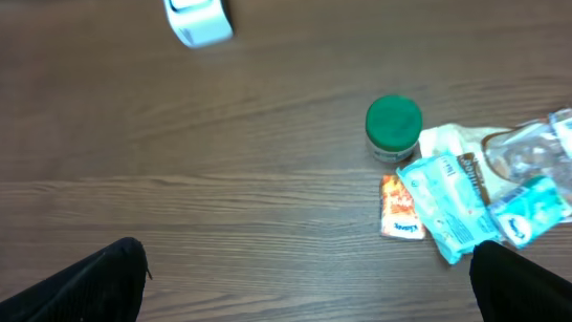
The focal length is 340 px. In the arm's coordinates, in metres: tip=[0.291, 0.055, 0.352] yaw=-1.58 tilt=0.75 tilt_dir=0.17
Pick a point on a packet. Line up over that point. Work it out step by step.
Packet: at (451, 208)
Where the gripper would land: (357, 242)
Offset right in the image ≈ 0.112 m
Offset up in the image ≈ 0.040 m
Image right, in the arm's axes = (cos(yaw), sin(yaw)) = (cos(-1.58), sin(-1.58)) = (-0.009, -1.000)
Image up, in the arm's axes = (-sin(yaw), cos(yaw)) = (1.000, -0.009)
Move = offset right * image right + offset up * image up = 0.112 * (-0.009, -1.000) + 0.040 * (1.000, -0.009) = (0.039, -0.112) m
Goal = tip + move = (0.291, 0.055) + (0.039, -0.112) = (0.330, -0.057) m
Distance to move = sqrt(0.039^2 + (-0.112)^2) = 0.119 m
Lined up before moving (within 0.02 m)? 0.119 >= 0.02, so no
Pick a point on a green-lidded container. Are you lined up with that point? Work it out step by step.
Green-lidded container: at (394, 122)
Where the gripper would land: (357, 242)
Offset right in the image ≈ 0.049 m
Offset up in the image ≈ 0.134 m
Image right, in the arm's axes = (cos(yaw), sin(yaw)) = (cos(-1.58), sin(-1.58)) = (-0.009, -1.000)
Image up, in the arm's axes = (-sin(yaw), cos(yaw)) = (1.000, -0.009)
Move = offset right * image right + offset up * image up = 0.049 * (-0.009, -1.000) + 0.134 * (1.000, -0.009) = (0.134, -0.050) m
Goal = tip + move = (0.291, 0.055) + (0.134, -0.050) = (0.425, 0.005) m
Distance to move = sqrt(0.134^2 + (-0.050)^2) = 0.143 m
Lined up (within 0.02 m)? 0.143 >= 0.02, so no
